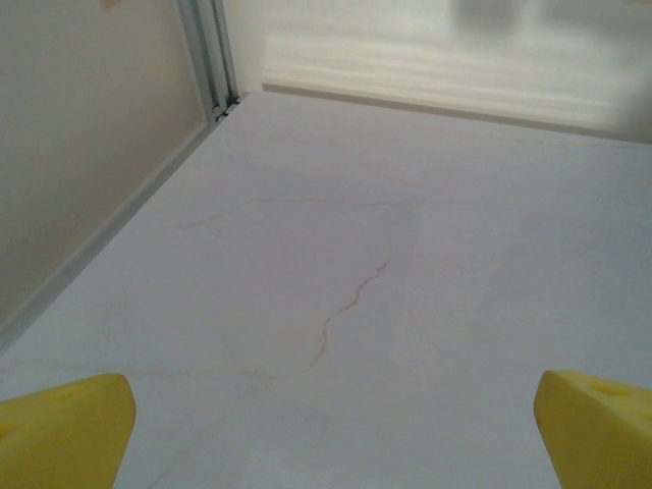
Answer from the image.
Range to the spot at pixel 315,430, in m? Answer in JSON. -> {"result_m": 0.206}
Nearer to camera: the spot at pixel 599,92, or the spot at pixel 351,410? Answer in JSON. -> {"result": "spot at pixel 351,410"}
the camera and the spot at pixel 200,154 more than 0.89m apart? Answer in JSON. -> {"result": false}
